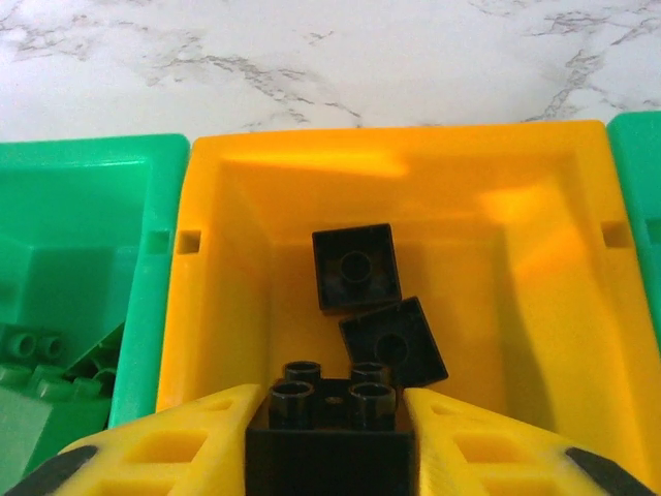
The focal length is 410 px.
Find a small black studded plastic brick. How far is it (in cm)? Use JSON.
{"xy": [354, 258], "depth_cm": 15.9}
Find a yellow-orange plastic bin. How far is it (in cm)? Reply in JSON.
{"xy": [514, 248], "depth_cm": 15.4}
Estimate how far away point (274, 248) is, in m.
0.18
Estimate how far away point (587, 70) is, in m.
0.21
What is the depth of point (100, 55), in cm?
23.3
